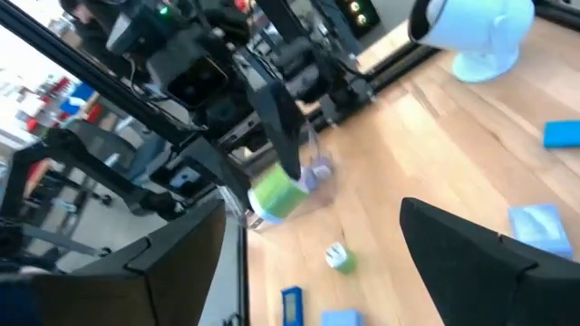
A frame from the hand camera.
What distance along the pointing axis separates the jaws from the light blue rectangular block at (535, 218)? I'd say 20.0 cm.
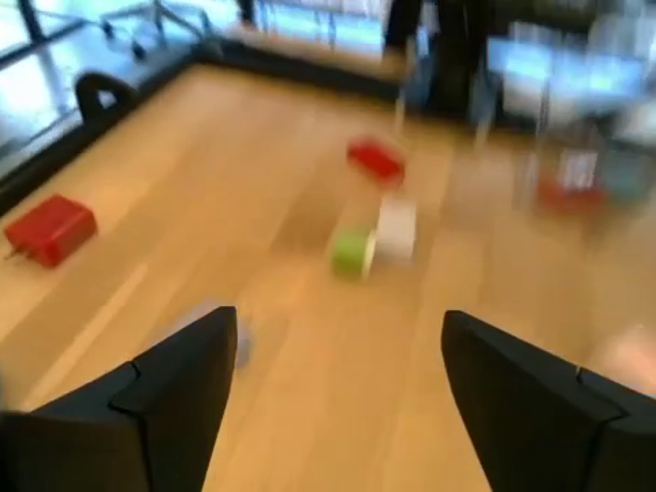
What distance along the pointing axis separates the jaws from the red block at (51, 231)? I'd say 24.8 cm.
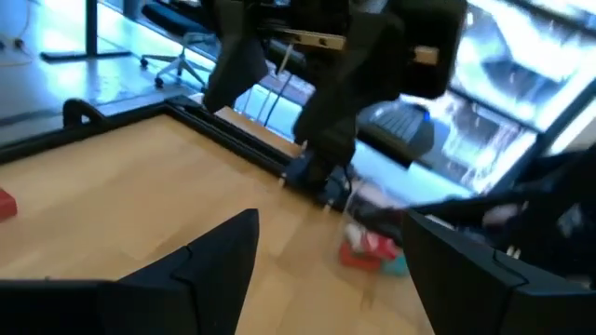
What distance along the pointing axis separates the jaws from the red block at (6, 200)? I'd say 21.2 cm.
